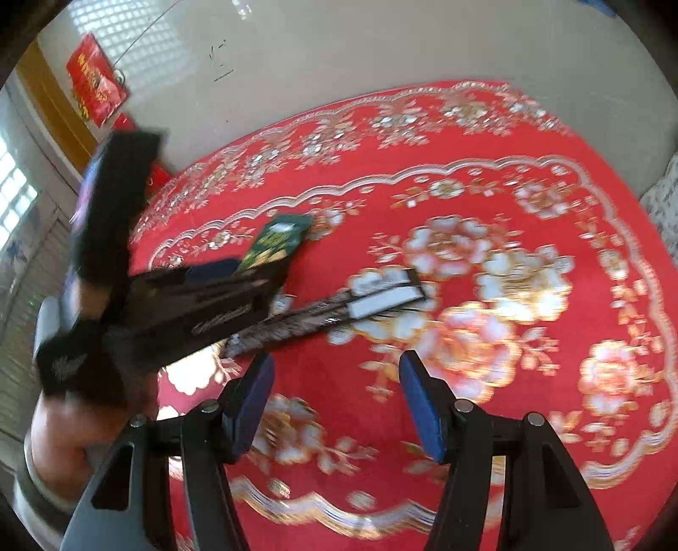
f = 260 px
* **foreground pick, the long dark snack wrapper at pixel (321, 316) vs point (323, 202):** the long dark snack wrapper at pixel (321, 316)
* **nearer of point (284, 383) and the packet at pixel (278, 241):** point (284, 383)
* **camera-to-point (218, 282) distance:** 5 inches
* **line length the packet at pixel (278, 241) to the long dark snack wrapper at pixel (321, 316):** 3 inches
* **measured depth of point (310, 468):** 5 inches
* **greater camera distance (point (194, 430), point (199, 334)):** point (199, 334)
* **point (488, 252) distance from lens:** 6 inches
